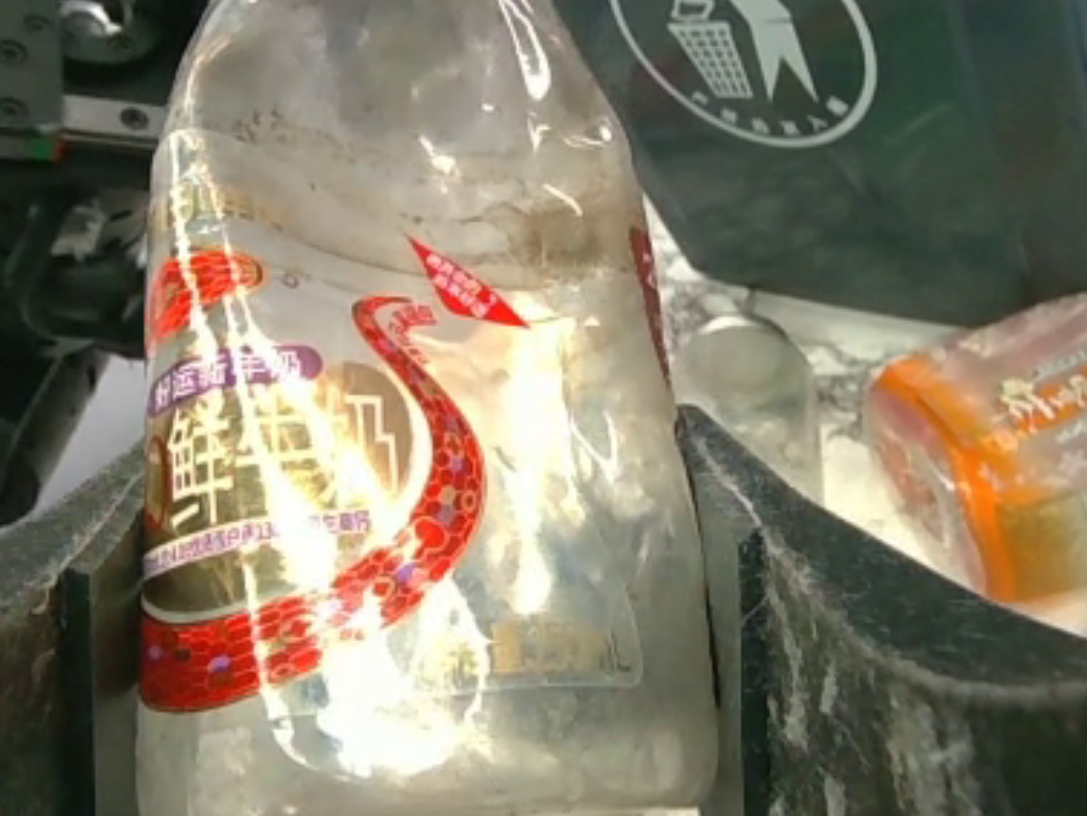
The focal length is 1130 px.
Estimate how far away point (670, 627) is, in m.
0.109
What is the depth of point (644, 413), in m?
0.121
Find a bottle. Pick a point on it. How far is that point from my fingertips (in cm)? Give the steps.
Where the fingertips would meet: pixel (454, 436), depth ≈ 14.9 cm
Bottle: pixel (428, 609), depth ≈ 10.1 cm
Forward = object depth − fingertip depth = 10.1 − 14.9 = -4.8 cm
Right of the fingertips ≈ 0.0 cm
Down from the fingertips ≈ 0.9 cm
Straight-line distance = √(forward² + right² + down²) = √((-4.8)² + 0.0² + 0.9²) = 4.9 cm
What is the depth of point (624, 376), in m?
0.122
